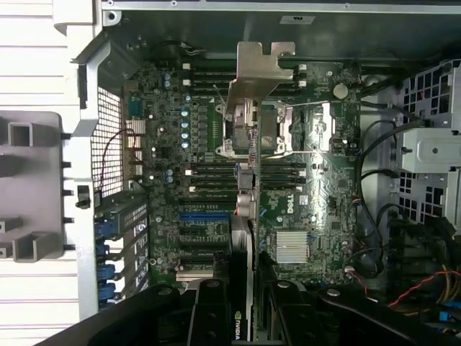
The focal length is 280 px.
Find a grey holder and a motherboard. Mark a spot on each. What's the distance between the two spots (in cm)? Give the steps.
Grey holder: pixel (29, 187), depth ≈ 39.5 cm
Motherboard: pixel (317, 187), depth ≈ 38.5 cm
Gap in the image plane ≈ 40.1 cm
Depth gap = 39.5 - 38.5 = 1.0 cm
Straight-line distance = sqrt(gap in the image plane^2 + depth gap^2) = sqrt(40.1^2 + 1.0^2) = 40.1 cm
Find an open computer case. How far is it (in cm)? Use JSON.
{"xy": [217, 14], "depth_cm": 23.3}
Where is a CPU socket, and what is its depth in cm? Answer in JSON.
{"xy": [285, 131], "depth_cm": 36.9}
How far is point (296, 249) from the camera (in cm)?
38.6
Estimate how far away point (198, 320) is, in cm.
8.0
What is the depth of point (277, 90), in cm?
37.2
